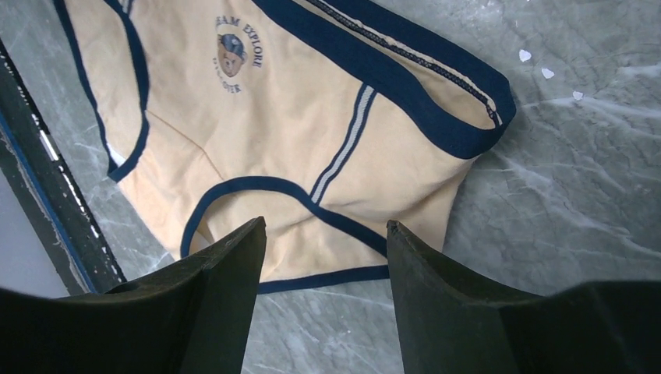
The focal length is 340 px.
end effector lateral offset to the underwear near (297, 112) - left 1.5 cm
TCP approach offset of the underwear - 6.3 cm
